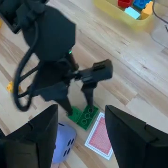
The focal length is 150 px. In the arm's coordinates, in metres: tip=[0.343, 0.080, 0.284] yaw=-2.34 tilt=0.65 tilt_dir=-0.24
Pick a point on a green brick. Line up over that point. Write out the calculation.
Green brick: at (82, 115)
Where the gripper would land: (114, 112)
Offset right in the picture ≈ -0.078 m
Offset up in the picture ≈ -0.007 m
Picture right, in the arm's axes = (cos(yaw), sin(yaw)) = (cos(-2.34), sin(-2.34)) = (-0.696, -0.718)
Picture up, in the arm's axes = (-sin(yaw), cos(yaw)) = (0.718, -0.696)
Move = offset right · picture right + offset up · picture up = -0.078 · (-0.696, -0.718) + (-0.007) · (0.718, -0.696) = (0.049, 0.061) m
New position = tip + move = (0.343, 0.080) + (0.049, 0.061) = (0.392, 0.141) m
Distance to move = √(0.049² + 0.061²) = 0.078 m
Lined up already (within 0.02 m)? 0.078 ≥ 0.02, so no
